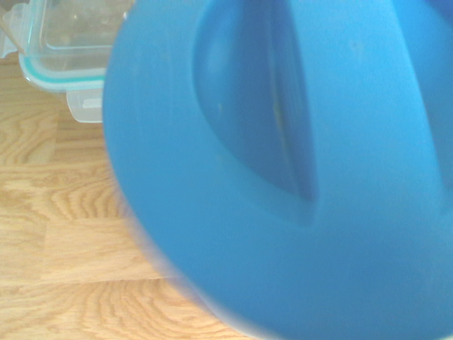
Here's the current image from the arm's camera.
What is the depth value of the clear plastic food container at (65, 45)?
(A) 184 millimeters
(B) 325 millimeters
B
